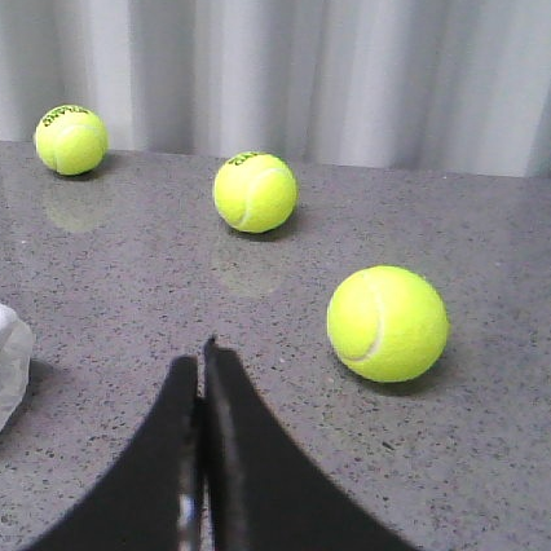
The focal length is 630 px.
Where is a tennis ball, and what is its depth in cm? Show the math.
Location: (388, 327)
Edge pixels: (331, 339), (444, 308)
Size in pixels = sqrt((444 - 331)**2 + (339 - 308)**2) = 117 px
Real size ~ 6.5 cm
Depth = focal length * real size / size in pixels = 630 * 6.5 / 117 = 35.0 cm
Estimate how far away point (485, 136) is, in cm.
62.2
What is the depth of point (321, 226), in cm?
53.9
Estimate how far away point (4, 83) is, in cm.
67.7
